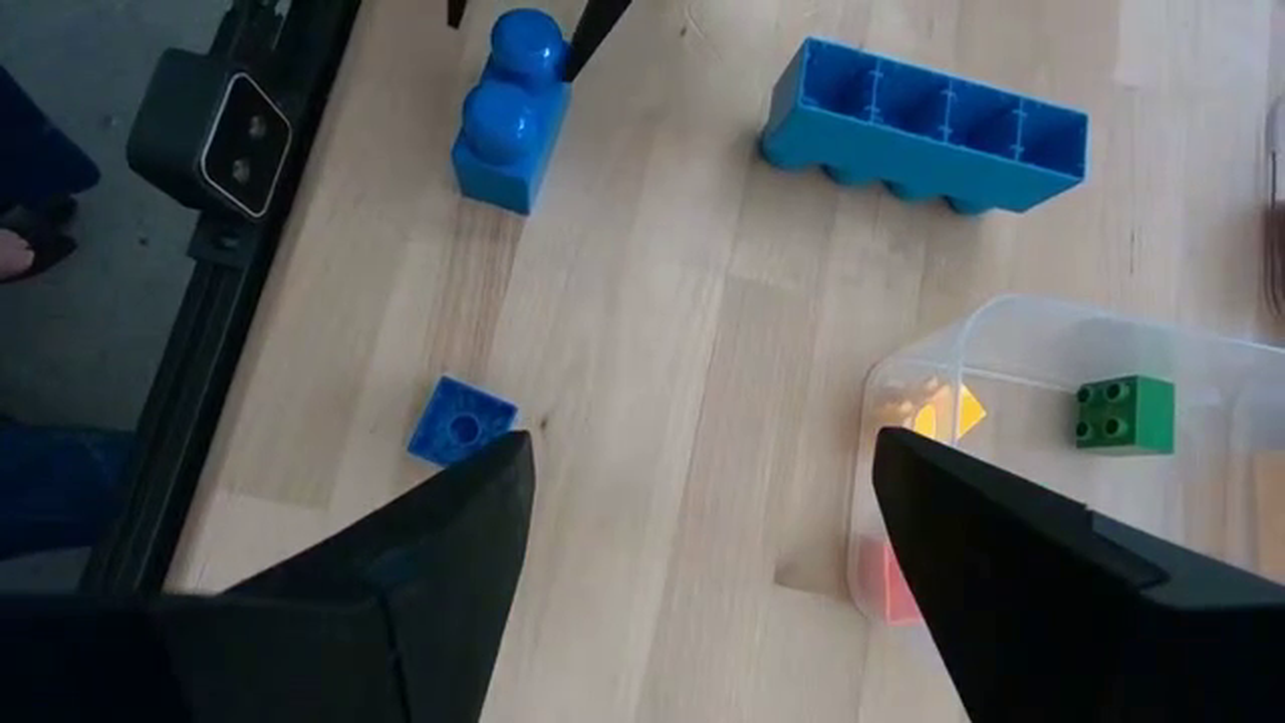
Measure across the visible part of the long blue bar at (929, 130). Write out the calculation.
Real span ≈ 6.0 cm
Edges: (910, 200), (946, 73)
Apparent span = √((946 - 910)² + (200 - 73)²) = 132 px
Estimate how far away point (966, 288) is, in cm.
31.6
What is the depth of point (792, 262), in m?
0.303
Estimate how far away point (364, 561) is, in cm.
6.3
